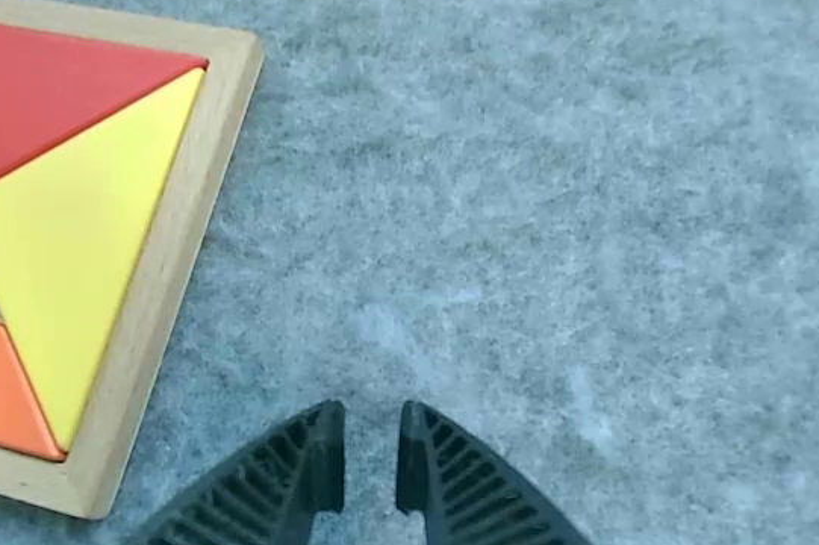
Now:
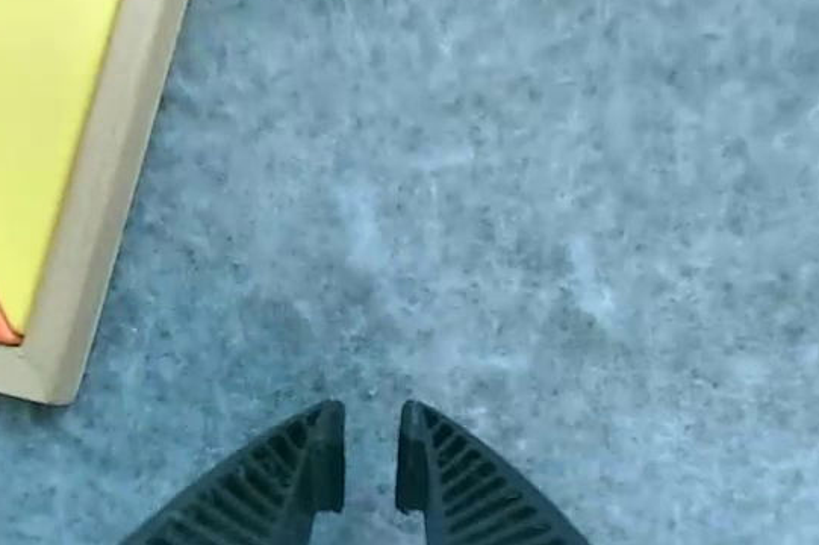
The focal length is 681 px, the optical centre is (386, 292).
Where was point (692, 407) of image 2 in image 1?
[689, 532]
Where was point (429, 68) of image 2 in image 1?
[441, 217]
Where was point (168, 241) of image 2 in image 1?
[204, 366]
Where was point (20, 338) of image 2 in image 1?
[64, 455]
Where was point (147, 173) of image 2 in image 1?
[188, 304]
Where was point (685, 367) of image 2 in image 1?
[680, 492]
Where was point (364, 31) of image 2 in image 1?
[384, 183]
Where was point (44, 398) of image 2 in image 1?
[81, 513]
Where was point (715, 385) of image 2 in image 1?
[710, 510]
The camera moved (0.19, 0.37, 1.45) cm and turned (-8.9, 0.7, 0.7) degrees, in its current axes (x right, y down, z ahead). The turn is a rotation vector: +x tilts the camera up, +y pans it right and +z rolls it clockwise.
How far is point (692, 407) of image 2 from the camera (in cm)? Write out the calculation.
In image 1: (689, 532)
Lens distortion: small
With the camera's turn undone = (689, 532) rotated by (8.9, -0.7, -0.7) degrees = (669, 414)
Shift in x = 669 - 692 = -23 px
Pixels from centre = 669 - 386 = 283 px
Depth = (focal length · move right - pixels from centre · move ahead) / shift = (681 · 0.19 - 283 · 1.45) / (-23) = (129.39 - 410.35) / (-23) = -280.96 / (-23) = 12.2 cm
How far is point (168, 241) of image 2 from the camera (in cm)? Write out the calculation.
In image 1: (204, 366)
Lens distortion: small
With the camera's turn undone = (204, 366) rotated by (8.9, -0.7, -0.7) degrees = (196, 262)
Shift in x = 196 - 168 = 28 px
Pixels from centre = 196 - 386 = -190 px
Depth = (focal length · move right - pixels from centre · move ahead) / shift = (681 · 0.19 - (-190) · 1.45) / 28 = (129.39 - (-275.5)) / 28 = 404.89 / 28 = 14.5 cm
